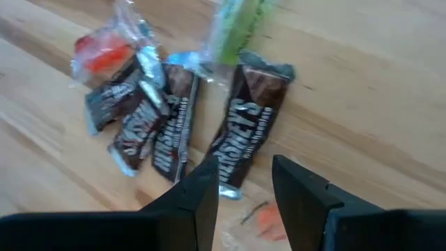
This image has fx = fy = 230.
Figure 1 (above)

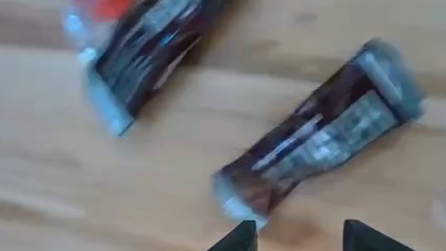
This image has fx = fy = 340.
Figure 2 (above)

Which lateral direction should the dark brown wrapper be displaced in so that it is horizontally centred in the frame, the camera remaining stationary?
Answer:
Left
